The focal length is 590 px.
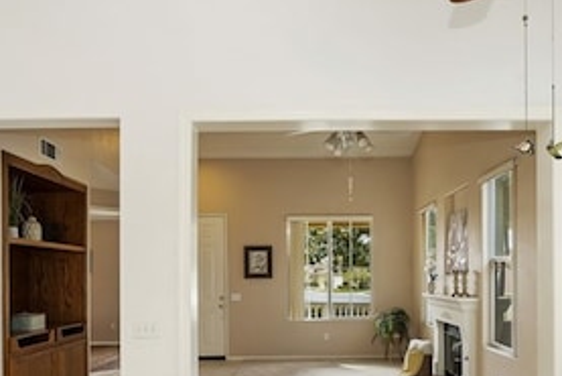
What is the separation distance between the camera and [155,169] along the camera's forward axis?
141 inches

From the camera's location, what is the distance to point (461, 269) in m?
6.30

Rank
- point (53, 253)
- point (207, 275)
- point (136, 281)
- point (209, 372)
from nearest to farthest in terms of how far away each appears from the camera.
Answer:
point (136, 281) < point (53, 253) < point (209, 372) < point (207, 275)

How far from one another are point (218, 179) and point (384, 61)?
6094mm

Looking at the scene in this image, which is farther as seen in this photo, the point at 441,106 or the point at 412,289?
the point at 412,289

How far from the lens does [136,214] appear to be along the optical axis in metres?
3.56

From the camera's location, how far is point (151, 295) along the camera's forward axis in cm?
348

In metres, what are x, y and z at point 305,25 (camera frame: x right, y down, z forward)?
(0.16, -0.94, 3.66)

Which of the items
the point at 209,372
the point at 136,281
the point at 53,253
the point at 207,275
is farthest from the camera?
the point at 207,275

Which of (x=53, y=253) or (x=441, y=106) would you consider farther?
(x=53, y=253)

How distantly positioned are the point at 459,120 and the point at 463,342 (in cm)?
316

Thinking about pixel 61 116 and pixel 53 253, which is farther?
pixel 53 253

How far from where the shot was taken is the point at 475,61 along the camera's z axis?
140 inches

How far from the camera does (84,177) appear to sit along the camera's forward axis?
6052 mm

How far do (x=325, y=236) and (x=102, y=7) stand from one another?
6164mm

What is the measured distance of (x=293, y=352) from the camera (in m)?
8.90

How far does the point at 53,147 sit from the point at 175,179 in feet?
7.32

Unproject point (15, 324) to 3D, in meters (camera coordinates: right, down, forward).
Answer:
(-2.11, 1.10, 4.69)

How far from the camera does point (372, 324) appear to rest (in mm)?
8895

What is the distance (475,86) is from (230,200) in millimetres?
6202

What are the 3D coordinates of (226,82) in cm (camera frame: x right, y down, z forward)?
(-32, -61, 364)

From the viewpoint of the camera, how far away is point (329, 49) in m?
3.63

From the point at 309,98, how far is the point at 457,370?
443 centimetres
